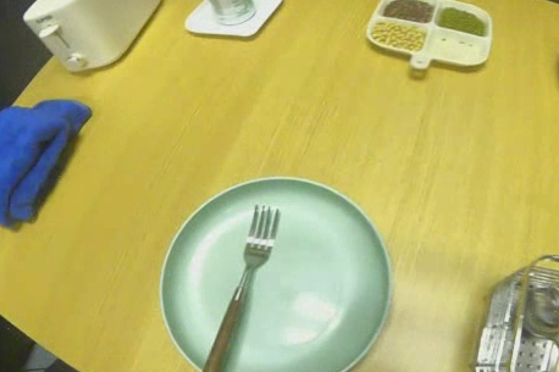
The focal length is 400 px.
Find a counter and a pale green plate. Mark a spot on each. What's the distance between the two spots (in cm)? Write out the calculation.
Counter: at (450, 161), depth ≈ 37.8 cm
Pale green plate: at (327, 272), depth ≈ 35.3 cm
Difference across the image ≈ 18.1 cm
Depth difference = 37.8 - 35.3 = 2.5 cm
Total distance = √(difference across the image² + depth difference²) = √(18.1² + 2.5²) = 18.3 cm
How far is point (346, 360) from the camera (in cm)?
30.4
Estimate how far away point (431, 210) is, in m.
0.363
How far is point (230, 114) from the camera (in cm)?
45.3
